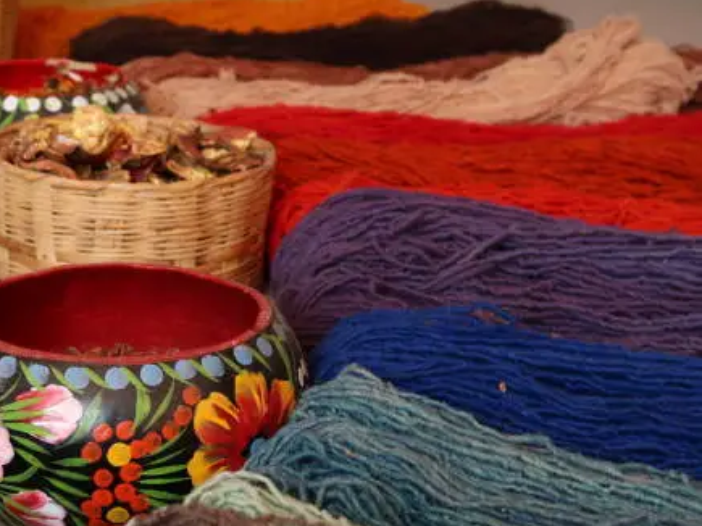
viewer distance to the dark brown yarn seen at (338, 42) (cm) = 203.7
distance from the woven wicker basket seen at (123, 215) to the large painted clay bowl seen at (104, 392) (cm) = 28.8
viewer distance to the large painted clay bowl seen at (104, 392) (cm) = 106.0
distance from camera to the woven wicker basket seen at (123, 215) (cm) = 132.4
